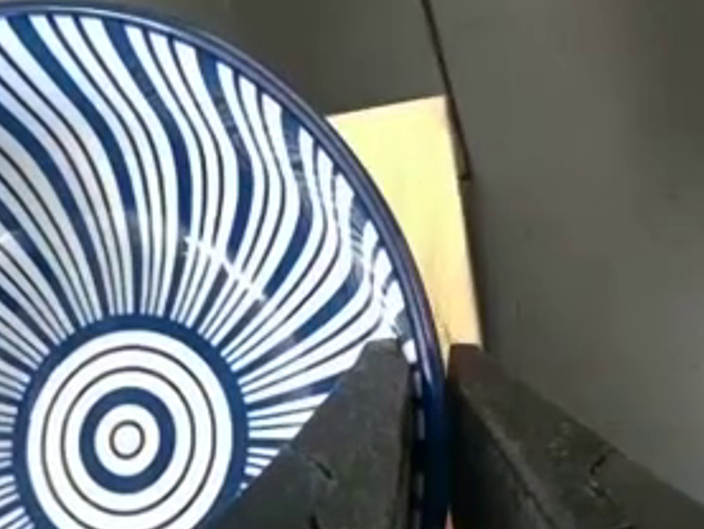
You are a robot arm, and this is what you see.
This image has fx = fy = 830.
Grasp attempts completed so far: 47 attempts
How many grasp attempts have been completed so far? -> 47 attempts
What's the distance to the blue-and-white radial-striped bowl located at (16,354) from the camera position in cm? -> 15.1 centimetres
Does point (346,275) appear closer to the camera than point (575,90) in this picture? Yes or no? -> Yes
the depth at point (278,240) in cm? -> 13.9 centimetres
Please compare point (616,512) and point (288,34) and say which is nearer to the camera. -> Point (616,512)
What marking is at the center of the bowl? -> Concentric rings
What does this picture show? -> A dark two-fingered gripper is at the rim of a blue-and-white patterned bowl, with a pale yellow object partly visible behind it on a grey surface.
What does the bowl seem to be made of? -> Glazed ceramic, by the look of it
